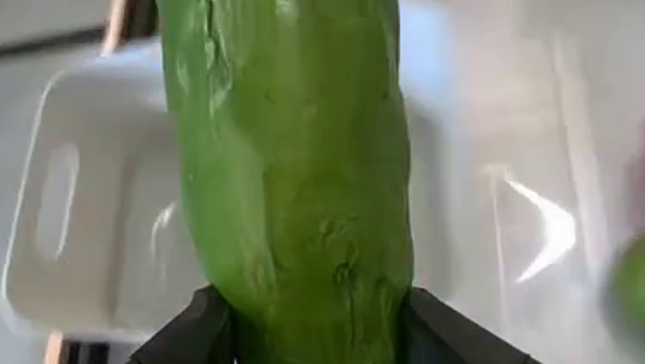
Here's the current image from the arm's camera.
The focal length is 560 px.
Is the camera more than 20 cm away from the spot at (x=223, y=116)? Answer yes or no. no
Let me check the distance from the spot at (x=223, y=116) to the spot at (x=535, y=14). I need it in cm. 26.1 cm
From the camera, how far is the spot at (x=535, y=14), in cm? 30.3 cm
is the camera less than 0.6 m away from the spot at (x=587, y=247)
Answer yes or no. yes
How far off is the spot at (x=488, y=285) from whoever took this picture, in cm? 25.3 cm
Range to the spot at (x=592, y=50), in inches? 11.3 in
